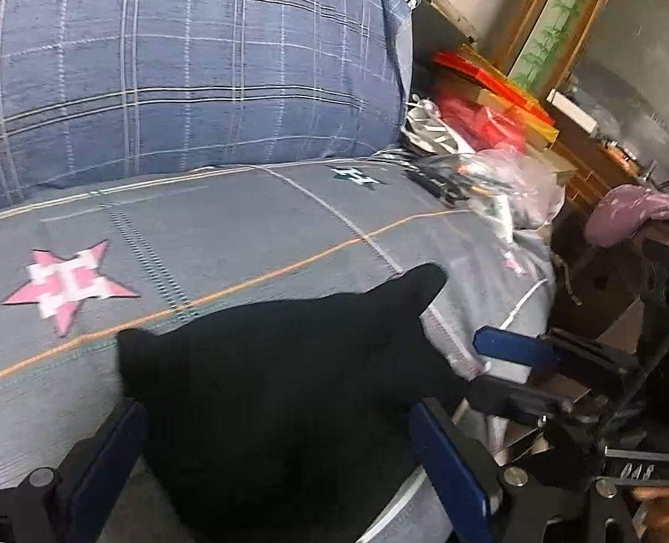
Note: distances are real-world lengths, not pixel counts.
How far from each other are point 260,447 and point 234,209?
0.26 m

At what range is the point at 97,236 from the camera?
0.26 m

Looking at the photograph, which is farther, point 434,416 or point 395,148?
point 395,148

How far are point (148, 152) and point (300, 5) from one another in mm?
329

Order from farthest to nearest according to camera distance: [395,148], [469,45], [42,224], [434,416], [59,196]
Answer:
[469,45]
[395,148]
[59,196]
[42,224]
[434,416]

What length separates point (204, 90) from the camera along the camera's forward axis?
0.40 m

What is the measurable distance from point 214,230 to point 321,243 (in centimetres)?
11.3

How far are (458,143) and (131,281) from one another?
737mm

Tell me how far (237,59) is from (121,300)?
0.36 metres

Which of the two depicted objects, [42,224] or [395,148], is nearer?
[42,224]

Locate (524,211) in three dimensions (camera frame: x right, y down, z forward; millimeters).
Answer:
(435, -142, 724)

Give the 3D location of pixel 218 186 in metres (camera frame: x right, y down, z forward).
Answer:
(-0.135, -0.104, 0.402)

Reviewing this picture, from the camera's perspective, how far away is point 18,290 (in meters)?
0.19

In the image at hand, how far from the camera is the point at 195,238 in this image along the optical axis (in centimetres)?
30.7

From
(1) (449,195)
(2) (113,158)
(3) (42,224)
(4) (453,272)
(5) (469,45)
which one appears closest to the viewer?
(3) (42,224)

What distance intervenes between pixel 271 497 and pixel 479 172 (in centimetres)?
73.6

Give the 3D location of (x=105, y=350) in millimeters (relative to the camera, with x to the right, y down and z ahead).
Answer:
(-146, 49, 190)

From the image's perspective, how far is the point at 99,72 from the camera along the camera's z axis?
0.28m

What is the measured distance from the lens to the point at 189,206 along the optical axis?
344 mm

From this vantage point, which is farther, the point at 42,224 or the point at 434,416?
the point at 42,224

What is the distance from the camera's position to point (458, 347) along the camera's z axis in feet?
1.21

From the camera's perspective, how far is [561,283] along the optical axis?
33.48 inches

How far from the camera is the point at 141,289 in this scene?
0.784ft
